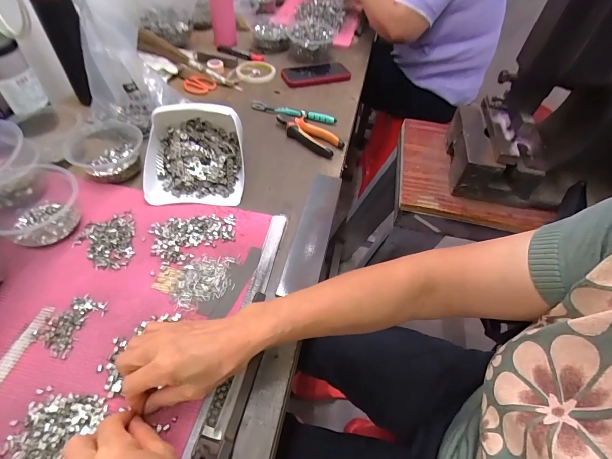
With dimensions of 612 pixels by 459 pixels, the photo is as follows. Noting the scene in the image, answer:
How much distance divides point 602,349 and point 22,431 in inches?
19.13

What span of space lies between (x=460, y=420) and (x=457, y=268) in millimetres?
209

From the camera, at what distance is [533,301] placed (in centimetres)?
29.3

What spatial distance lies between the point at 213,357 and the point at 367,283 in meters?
0.17

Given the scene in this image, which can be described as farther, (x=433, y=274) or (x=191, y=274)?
(x=191, y=274)

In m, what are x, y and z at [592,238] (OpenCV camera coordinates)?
(0.221, 0.007, 0.255)

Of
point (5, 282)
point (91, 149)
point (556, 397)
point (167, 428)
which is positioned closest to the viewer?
point (556, 397)

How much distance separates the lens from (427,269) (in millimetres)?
362

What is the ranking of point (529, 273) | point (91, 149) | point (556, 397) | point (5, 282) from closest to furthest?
point (556, 397), point (529, 273), point (5, 282), point (91, 149)

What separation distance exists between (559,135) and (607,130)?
2.86 inches

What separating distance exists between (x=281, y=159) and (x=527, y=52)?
17.01 inches

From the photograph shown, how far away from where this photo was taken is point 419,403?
472mm

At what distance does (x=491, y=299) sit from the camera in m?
0.32

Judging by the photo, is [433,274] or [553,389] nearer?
[553,389]

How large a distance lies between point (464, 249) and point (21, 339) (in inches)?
19.60

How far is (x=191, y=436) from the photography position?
0.32 meters

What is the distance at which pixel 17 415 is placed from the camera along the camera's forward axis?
0.32 meters

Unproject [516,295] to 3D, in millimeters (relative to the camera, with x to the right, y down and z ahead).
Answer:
(193, 60, 302)

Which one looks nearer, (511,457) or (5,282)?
(511,457)

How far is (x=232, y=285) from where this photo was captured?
1.385ft

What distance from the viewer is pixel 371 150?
177.1 centimetres

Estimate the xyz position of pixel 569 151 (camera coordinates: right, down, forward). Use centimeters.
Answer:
(44.2, -13.0, 55.2)

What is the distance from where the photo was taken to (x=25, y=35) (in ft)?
2.00
